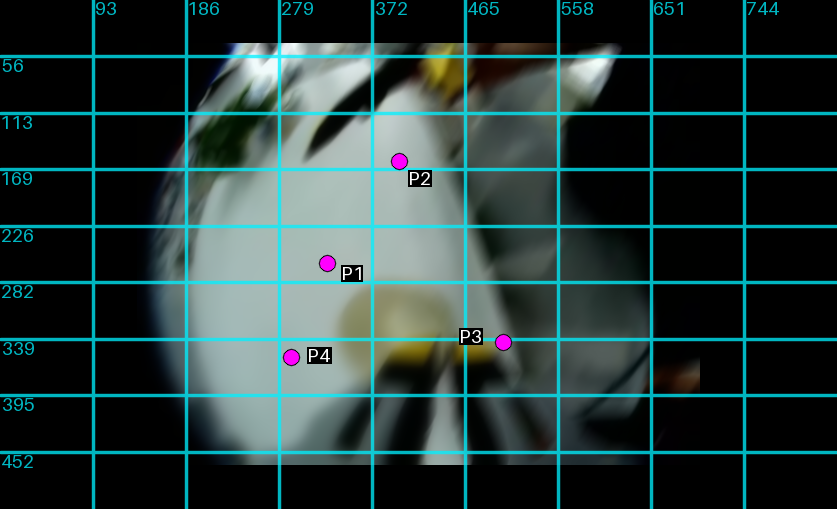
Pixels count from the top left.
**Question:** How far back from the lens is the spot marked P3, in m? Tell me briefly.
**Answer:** 0.222 m, roughly.

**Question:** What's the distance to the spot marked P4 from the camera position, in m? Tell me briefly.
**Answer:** Depth: 0.200 m.

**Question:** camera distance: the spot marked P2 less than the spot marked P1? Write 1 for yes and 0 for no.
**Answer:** 0

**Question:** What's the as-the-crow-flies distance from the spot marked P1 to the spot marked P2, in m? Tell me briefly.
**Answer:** Straight line: 0.211 m.

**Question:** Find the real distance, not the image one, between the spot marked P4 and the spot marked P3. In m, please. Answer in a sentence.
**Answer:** The distance is about 0.327 m.

